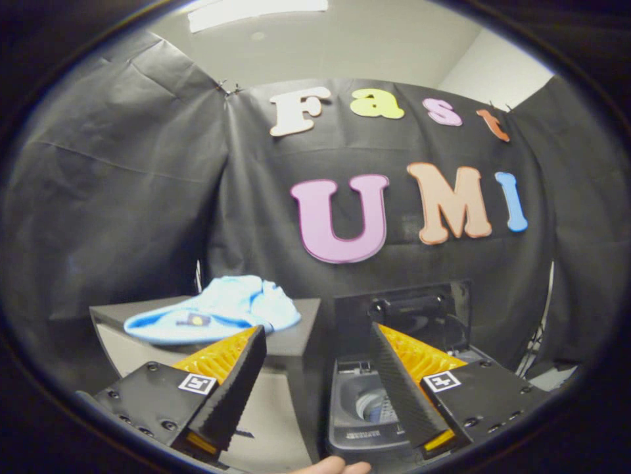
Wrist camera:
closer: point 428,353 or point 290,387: point 428,353
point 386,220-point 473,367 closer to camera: point 473,367
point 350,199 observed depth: 67.6 centimetres
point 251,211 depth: 71.3 centimetres
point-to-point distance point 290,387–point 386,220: 59.6 centimetres
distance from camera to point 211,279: 68.1 centimetres
